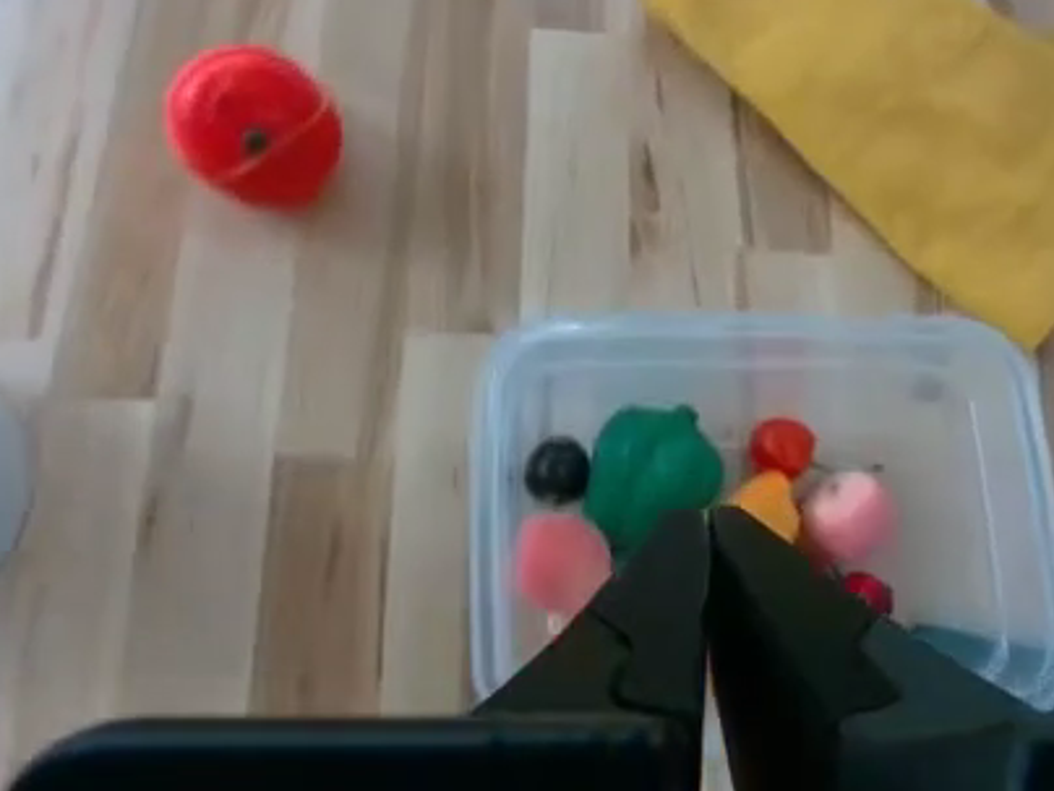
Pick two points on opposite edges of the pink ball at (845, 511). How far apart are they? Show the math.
Actual size ≈ 2.9 cm
Edges: (819, 485), (878, 544)
Size in pixels = √((878 − 819)² + (544 − 485)²) = 83 px
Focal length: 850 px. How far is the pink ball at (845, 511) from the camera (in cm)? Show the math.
Distance = focal length × actual size ÷ size in pixels = 850 × 2.9 ÷ 83 = 29.7 cm
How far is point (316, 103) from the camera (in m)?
0.30
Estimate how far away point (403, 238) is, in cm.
33.9
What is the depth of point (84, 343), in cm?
31.1
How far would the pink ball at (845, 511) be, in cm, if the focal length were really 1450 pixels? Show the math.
Distance = focal length × actual size ÷ size in pixels = 1450 × 2.9 ÷ 83 = 50.7 cm
